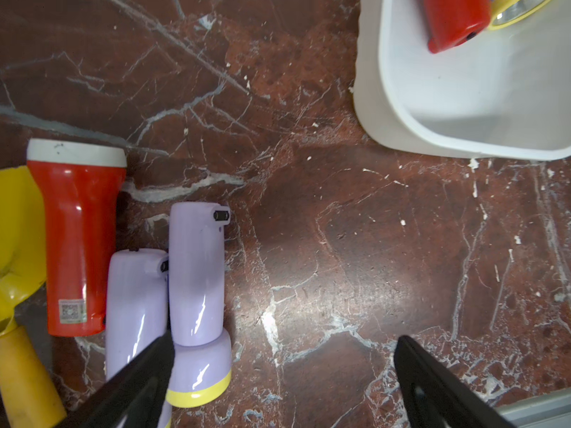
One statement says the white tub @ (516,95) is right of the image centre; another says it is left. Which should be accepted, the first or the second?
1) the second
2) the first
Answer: 2)
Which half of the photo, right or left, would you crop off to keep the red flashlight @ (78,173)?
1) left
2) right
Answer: 2)
